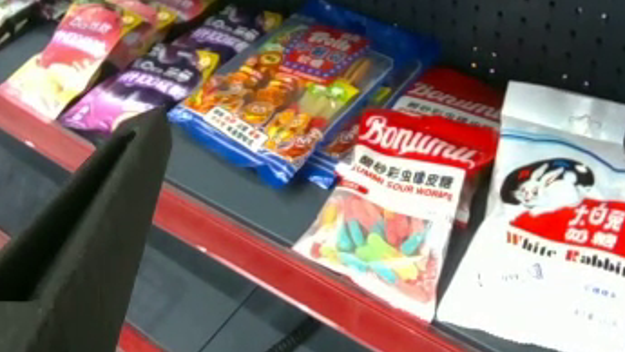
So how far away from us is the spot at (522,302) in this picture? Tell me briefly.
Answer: Close to 0.42m.
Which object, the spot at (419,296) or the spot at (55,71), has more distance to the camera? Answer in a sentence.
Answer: The spot at (55,71) lies farther out.
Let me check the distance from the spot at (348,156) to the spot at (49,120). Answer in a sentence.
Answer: I get 0.34m.
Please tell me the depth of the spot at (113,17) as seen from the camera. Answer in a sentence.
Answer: The spot at (113,17) sits about 0.71m away.
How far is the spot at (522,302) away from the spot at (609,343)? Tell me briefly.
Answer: Close to 0.06m.
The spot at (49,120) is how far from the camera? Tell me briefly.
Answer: Approximately 0.65m.
